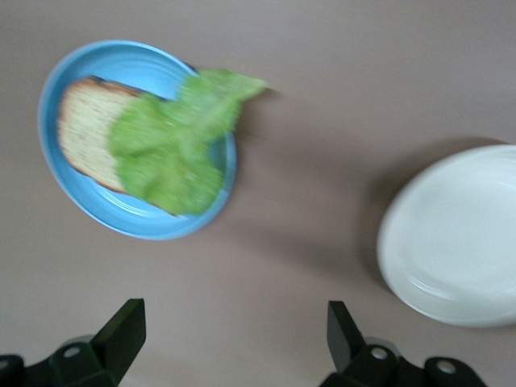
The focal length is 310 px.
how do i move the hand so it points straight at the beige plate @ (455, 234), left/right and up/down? 20.8 centimeters right / 0.3 centimeters up
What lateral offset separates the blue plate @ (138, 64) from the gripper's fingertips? 10.3 centimeters left
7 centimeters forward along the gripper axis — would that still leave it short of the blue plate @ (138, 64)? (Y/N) Y
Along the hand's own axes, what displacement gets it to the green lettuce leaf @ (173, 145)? 6.3 centimeters left / 8.9 centimeters up / 11.7 centimeters forward
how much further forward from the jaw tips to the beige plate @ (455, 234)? Roughly 14.6 centimeters
